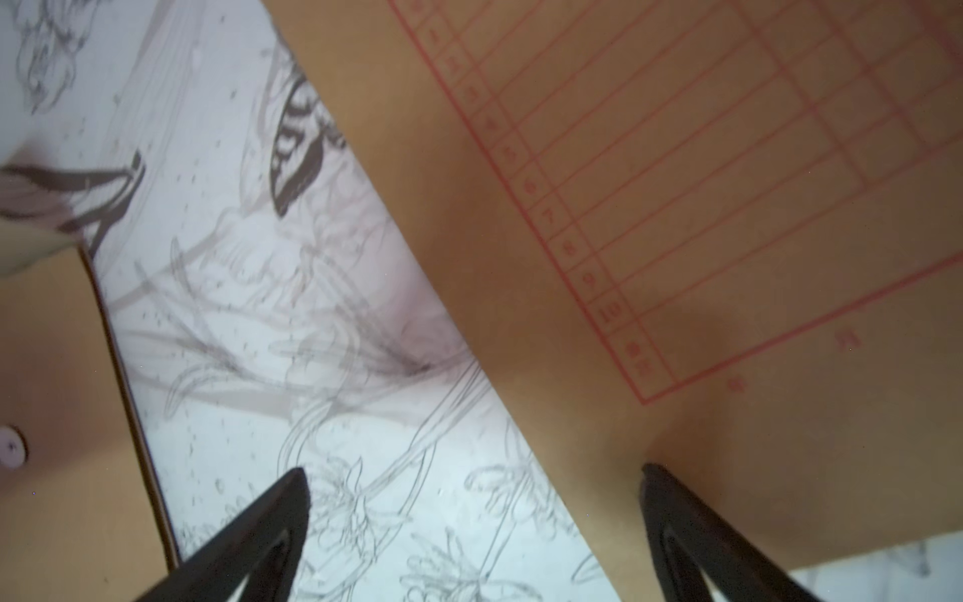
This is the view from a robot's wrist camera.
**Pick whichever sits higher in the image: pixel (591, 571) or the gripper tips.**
the gripper tips

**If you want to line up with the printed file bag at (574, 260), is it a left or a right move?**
right

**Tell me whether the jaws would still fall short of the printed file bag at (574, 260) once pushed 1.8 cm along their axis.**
yes

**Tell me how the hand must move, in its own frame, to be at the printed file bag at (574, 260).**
2.8 cm right; 5.3 cm up; 2.8 cm forward

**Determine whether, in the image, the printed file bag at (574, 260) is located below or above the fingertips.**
above

